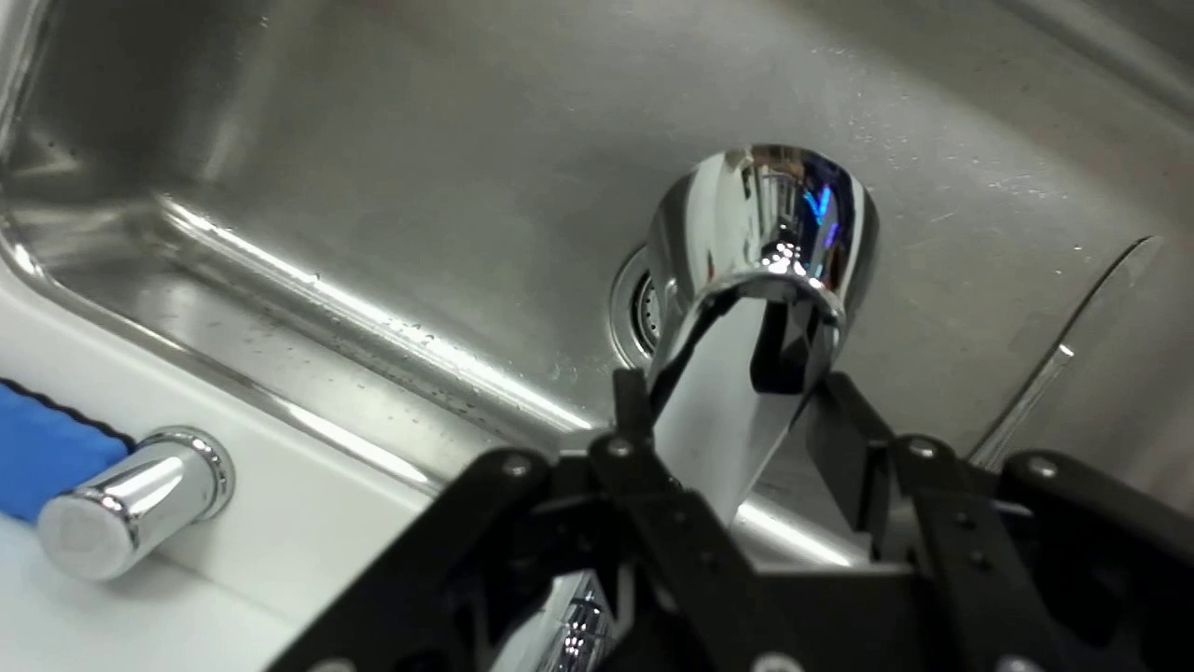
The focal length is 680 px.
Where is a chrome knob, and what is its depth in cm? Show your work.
Location: (163, 491)
Opposite edges: (112, 467), (161, 542)
Apparent span = √((161 − 112)² + (542 − 467)²) = 90 px
Real span ≈ 4.2 cm
Distance from the camera = focal length × real span / apparent span = 680 × 4.2 / 90 = 31.7 cm
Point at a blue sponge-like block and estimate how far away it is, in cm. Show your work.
Location: (56, 451)
Opposite edges: (19, 518), (66, 413)
Apparent span = √((66 − 19)² + (518 − 413)²) = 115 px
Real span ≈ 5.8 cm
Distance from the camera = focal length × real span / apparent span = 680 × 5.8 / 115 = 34.3 cm
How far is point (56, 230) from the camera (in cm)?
38.6
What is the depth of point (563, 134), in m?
0.462
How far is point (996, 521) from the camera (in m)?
0.097
